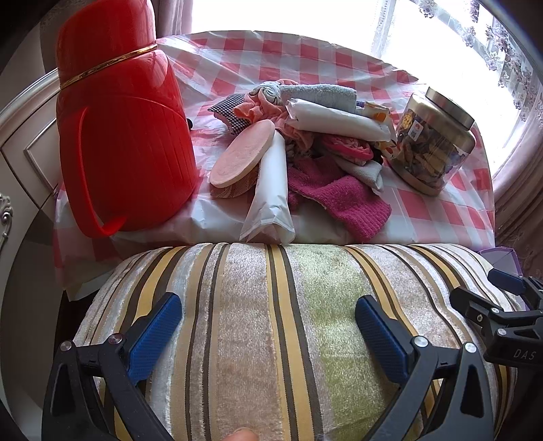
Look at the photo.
> how far point [372, 135] from point [396, 249]
Give it in cm.
About 14.8 cm
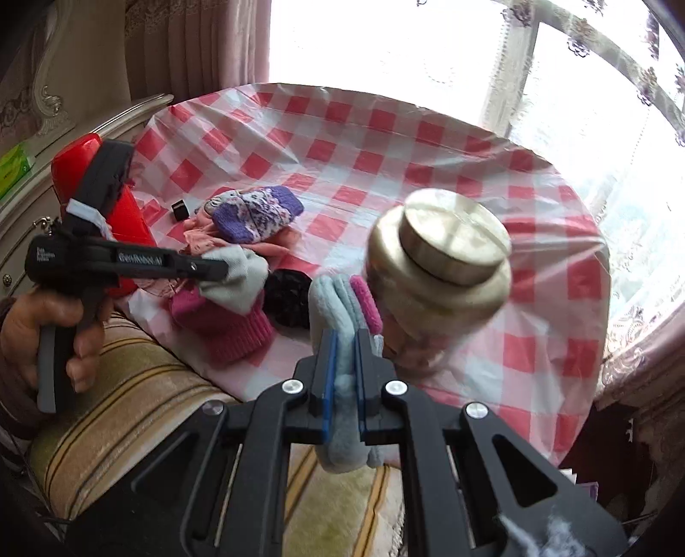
> how far point [275, 294] from point [464, 372]
Give it in cm.
About 24.3 cm
